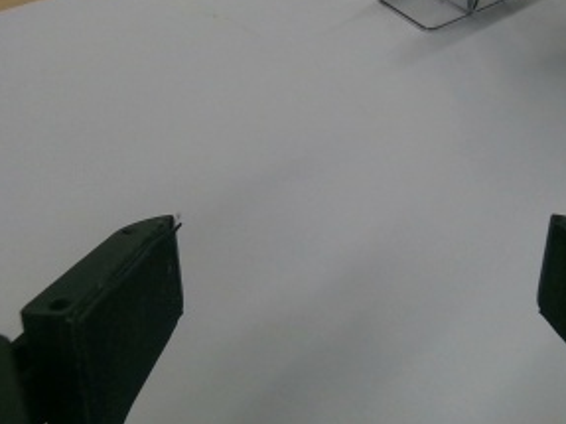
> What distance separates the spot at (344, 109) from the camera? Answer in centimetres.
24.9 cm.
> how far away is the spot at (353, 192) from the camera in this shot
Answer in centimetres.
21.2 cm.
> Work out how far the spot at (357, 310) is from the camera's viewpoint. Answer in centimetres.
17.5 cm.
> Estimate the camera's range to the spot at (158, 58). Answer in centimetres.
28.6 cm.
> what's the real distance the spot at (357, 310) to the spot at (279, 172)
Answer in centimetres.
8.4 cm.
